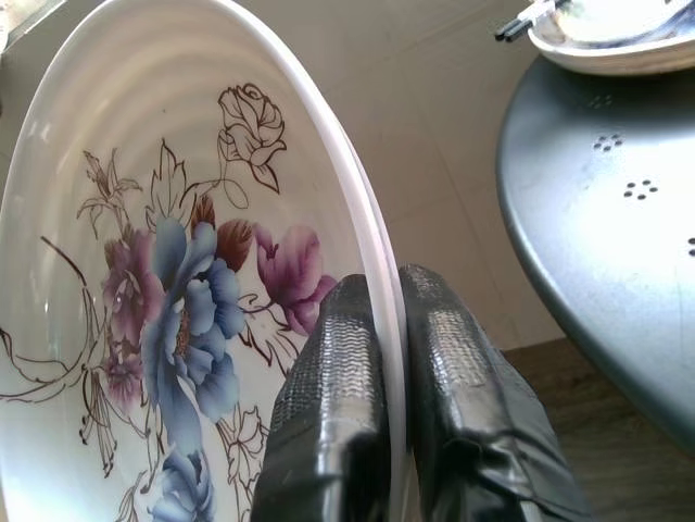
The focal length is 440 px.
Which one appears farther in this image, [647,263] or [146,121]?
[647,263]

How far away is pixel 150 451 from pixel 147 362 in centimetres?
3.2

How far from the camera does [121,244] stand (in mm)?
174

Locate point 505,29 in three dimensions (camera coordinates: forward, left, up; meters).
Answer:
(0.321, -0.116, 0.165)

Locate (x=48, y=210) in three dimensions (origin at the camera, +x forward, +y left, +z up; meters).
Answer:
(0.180, 0.123, 0.018)

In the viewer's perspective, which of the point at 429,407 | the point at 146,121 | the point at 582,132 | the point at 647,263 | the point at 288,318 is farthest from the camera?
the point at 582,132

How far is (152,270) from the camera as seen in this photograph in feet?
0.54

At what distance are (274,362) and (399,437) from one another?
65 mm

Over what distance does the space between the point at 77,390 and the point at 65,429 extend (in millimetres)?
15

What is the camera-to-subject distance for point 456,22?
51.2cm

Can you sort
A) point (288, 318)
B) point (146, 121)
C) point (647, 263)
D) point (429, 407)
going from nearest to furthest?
point (429, 407) < point (288, 318) < point (146, 121) < point (647, 263)

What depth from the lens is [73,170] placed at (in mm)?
173

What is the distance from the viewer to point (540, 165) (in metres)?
0.31

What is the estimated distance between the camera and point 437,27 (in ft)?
1.70

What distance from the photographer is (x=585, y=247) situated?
239 millimetres

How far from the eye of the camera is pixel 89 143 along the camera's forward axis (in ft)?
0.55

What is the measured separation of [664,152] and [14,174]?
325 millimetres

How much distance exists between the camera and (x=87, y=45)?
13.5cm

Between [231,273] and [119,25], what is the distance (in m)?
0.08

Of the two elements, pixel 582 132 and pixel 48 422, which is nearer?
pixel 48 422

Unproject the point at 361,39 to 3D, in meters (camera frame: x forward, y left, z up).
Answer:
(0.536, -0.016, 0.263)

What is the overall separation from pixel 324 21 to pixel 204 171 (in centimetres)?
45.6

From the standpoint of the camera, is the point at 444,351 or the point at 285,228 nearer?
the point at 444,351
